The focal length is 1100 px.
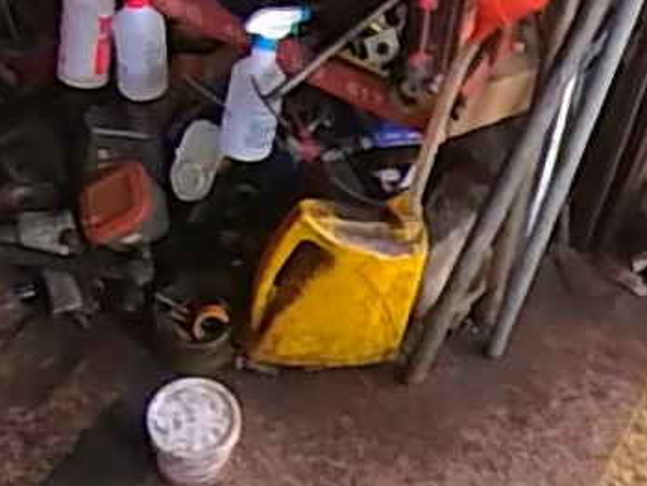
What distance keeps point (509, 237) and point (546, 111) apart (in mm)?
241

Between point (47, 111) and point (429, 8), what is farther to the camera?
point (47, 111)

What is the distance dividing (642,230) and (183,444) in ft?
2.71

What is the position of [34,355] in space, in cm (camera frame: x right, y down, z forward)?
(-43.1, 16.8, 164.7)

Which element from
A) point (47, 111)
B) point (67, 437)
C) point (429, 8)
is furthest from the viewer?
point (47, 111)

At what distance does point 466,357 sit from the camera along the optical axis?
1659 mm

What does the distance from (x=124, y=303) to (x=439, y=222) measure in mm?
486

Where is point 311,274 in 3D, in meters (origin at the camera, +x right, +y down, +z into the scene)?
(-0.016, 0.042, 1.477)

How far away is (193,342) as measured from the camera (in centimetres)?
158.3

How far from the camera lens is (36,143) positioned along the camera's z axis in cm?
175.2

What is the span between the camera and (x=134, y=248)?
1681mm

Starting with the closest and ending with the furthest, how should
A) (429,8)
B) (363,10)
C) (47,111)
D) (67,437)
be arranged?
1. (429,8)
2. (363,10)
3. (67,437)
4. (47,111)

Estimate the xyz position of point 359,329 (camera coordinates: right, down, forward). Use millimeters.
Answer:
(51, 123, 1547)

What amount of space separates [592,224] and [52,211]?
86.1cm

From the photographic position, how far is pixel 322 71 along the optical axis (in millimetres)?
1435

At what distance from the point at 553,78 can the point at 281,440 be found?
631mm

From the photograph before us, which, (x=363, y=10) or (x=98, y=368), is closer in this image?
(x=363, y=10)

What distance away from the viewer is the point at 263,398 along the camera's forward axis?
1603 mm

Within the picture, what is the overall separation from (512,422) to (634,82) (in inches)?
20.92

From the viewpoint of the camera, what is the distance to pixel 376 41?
141.6 cm

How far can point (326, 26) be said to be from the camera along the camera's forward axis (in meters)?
1.44

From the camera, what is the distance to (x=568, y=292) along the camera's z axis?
1.75m

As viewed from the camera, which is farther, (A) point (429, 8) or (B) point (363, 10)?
(B) point (363, 10)
